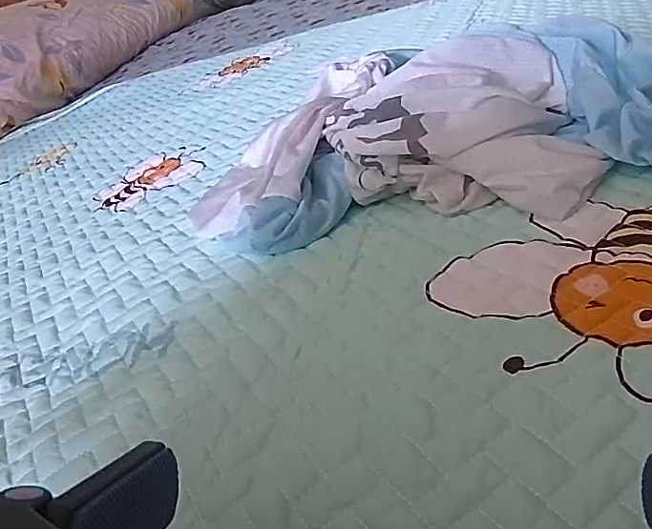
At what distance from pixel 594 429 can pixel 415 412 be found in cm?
6.8

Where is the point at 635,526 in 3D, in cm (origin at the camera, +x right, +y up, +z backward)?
(8.9, -7.7, -18.3)

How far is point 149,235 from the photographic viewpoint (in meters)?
0.520

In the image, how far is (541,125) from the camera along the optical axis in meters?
0.394

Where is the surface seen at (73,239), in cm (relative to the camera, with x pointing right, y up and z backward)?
(-22.1, 2.2, -59.4)

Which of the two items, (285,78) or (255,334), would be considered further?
(285,78)

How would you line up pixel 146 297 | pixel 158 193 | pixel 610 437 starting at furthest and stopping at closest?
1. pixel 158 193
2. pixel 146 297
3. pixel 610 437

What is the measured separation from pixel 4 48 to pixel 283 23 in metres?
0.595

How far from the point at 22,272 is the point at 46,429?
0.270 metres

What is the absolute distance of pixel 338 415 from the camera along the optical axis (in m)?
0.272

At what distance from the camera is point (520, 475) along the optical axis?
0.707 ft

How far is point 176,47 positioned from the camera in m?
1.591

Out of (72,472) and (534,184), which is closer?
(72,472)

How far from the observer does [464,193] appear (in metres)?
0.389

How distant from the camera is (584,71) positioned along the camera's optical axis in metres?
0.414

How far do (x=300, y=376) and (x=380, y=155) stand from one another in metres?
0.151

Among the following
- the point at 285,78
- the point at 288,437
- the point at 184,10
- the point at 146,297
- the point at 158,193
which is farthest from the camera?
the point at 184,10

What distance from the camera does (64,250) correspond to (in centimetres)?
58.1

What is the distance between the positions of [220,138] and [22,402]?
38.3cm

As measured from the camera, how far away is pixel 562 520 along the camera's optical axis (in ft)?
0.642

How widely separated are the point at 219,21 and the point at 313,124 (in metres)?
1.406

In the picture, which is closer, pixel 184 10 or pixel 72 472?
pixel 72 472

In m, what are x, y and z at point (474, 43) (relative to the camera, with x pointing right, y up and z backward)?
(0.102, 0.157, -0.477)
